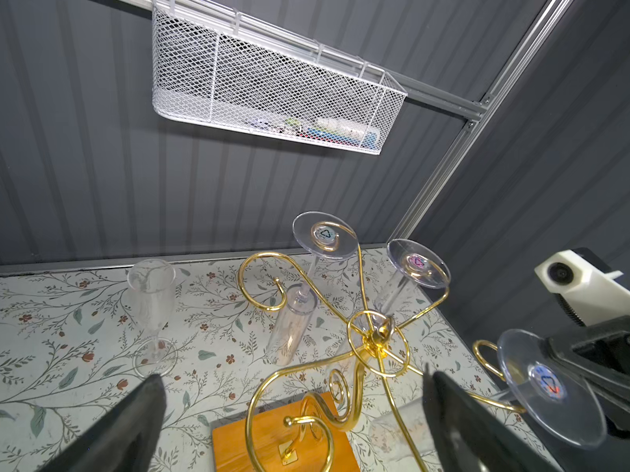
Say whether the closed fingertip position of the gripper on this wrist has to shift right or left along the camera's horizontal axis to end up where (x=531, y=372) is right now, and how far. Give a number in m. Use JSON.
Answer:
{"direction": "right", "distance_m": 0.160}

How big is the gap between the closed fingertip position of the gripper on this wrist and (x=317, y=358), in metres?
0.499

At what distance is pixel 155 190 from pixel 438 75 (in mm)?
661

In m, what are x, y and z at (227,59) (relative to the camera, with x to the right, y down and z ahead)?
(-0.108, -0.203, 0.317)

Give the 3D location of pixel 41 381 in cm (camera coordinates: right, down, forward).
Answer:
(-40.7, 20.3, 36.2)

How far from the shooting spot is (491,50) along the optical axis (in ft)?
2.111

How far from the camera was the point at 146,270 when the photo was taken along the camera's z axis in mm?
328

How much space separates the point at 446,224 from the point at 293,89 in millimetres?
653

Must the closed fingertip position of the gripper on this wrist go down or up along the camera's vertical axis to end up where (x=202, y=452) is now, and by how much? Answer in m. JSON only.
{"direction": "down", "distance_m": 0.249}

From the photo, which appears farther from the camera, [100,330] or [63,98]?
[100,330]

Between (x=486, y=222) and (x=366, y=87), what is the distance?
53.8 cm

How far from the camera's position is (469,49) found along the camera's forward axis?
615 millimetres

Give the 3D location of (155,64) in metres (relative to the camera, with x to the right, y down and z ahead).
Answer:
(-0.189, -0.189, 0.298)

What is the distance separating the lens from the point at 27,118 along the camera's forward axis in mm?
357

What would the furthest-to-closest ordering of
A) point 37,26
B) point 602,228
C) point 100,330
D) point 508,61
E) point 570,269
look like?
point 508,61 → point 602,228 → point 100,330 → point 37,26 → point 570,269

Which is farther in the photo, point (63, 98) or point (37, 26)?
point (63, 98)

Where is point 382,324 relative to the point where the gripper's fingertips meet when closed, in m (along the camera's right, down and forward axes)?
(0.065, 0.020, 0.137)

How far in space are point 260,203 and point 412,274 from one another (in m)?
0.449

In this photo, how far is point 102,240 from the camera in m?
0.528

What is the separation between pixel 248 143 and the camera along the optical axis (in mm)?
533

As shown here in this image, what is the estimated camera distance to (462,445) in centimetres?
7.8

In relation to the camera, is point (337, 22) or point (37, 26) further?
point (337, 22)

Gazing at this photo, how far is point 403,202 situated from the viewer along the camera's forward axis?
2.927ft

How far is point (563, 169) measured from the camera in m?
0.624

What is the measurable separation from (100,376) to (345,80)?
1.923ft

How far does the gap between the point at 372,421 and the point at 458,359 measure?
314 millimetres

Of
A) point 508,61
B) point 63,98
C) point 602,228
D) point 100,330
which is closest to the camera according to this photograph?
point 63,98
